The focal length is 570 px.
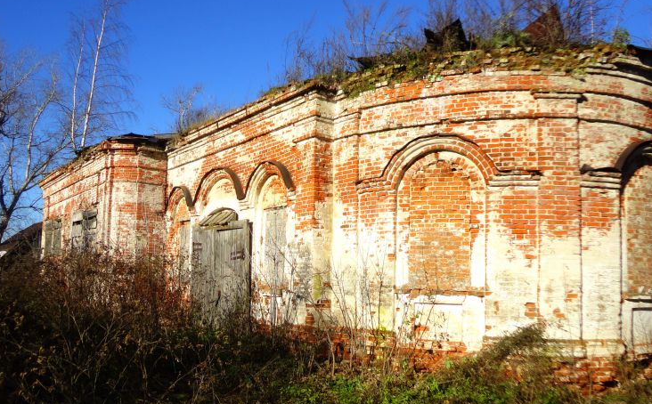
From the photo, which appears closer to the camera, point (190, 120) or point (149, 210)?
point (149, 210)

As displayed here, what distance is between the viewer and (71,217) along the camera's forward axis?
15941 mm

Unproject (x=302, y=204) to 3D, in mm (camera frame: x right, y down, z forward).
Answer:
(-366, 33, 8907)

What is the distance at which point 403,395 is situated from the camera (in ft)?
21.2

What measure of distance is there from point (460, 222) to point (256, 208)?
396cm

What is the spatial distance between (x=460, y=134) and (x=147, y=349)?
474 centimetres

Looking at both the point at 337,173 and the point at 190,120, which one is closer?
the point at 337,173

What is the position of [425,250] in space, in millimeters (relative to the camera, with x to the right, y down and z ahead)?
(1367, 667, 7841)

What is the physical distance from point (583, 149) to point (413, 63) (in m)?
2.60

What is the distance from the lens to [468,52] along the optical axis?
304 inches

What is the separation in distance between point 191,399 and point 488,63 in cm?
554

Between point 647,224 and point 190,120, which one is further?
point 190,120

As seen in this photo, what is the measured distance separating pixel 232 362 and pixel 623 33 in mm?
6685

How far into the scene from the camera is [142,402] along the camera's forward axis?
5878 millimetres

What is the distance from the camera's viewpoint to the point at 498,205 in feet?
24.4

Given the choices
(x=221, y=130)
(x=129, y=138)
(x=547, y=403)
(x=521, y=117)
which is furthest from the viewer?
(x=129, y=138)

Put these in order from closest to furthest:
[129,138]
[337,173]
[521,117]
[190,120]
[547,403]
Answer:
[547,403] < [521,117] < [337,173] < [129,138] < [190,120]

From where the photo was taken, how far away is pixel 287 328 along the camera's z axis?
8408 millimetres

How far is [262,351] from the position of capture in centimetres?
776

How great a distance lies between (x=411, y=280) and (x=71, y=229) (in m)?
11.5

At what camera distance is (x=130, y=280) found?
744cm

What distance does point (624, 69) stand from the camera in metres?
7.59

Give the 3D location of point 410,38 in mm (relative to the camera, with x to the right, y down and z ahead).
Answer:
(1338, -2599, 9020)
